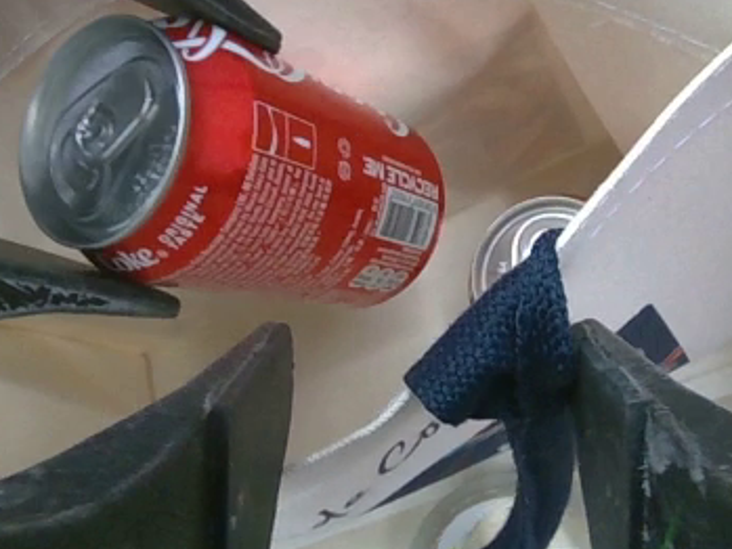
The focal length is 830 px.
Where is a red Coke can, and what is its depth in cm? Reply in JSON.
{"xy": [185, 158], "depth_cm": 17.4}
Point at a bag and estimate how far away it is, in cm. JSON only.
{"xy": [695, 112], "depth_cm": 13.9}
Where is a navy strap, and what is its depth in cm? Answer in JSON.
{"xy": [502, 367], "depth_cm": 13.0}
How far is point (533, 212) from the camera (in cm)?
29.2
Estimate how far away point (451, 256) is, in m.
0.415
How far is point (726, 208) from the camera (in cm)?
18.5
